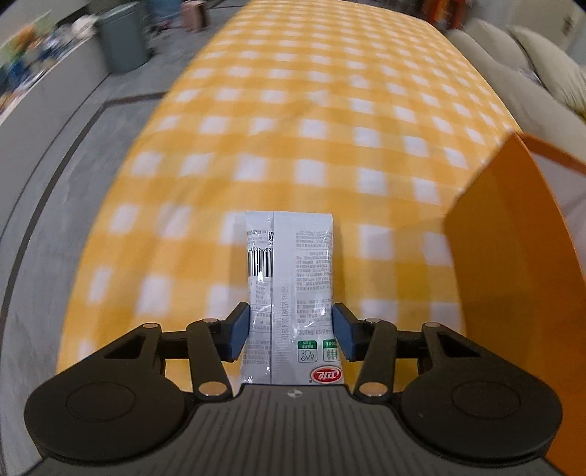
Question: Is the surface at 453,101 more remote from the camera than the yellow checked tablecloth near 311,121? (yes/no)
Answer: yes

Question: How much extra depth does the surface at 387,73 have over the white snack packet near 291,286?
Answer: approximately 7.6 inches

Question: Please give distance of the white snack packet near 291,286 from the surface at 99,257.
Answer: approximately 6.5 inches

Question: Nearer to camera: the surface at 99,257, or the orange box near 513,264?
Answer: the orange box near 513,264

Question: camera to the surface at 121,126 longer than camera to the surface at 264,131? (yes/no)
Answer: yes

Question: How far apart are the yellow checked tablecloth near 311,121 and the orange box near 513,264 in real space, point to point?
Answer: approximately 9.0 inches

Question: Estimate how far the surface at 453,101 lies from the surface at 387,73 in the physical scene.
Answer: approximately 4.4 inches

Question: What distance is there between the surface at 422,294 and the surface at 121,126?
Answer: approximately 44.2 inches

